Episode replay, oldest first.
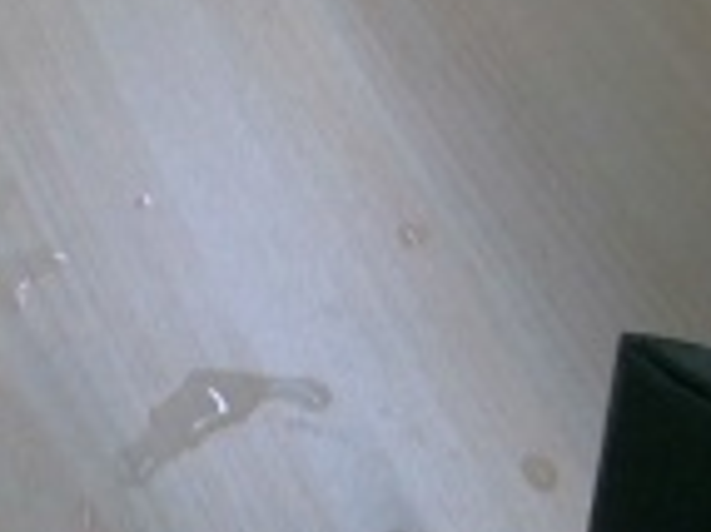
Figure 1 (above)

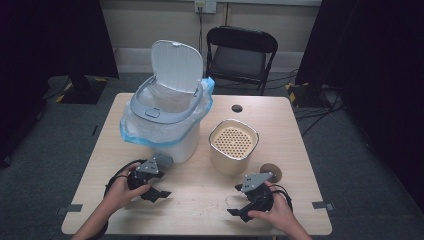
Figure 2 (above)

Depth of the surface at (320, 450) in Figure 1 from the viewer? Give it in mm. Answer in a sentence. That's 139 millimetres.
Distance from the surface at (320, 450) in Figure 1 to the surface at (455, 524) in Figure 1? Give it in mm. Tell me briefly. Roughly 18 millimetres.
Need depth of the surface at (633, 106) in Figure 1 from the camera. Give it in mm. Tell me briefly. About 174 millimetres.
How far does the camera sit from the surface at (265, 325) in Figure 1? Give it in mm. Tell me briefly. 147 millimetres or so.
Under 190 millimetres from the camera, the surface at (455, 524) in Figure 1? Yes.
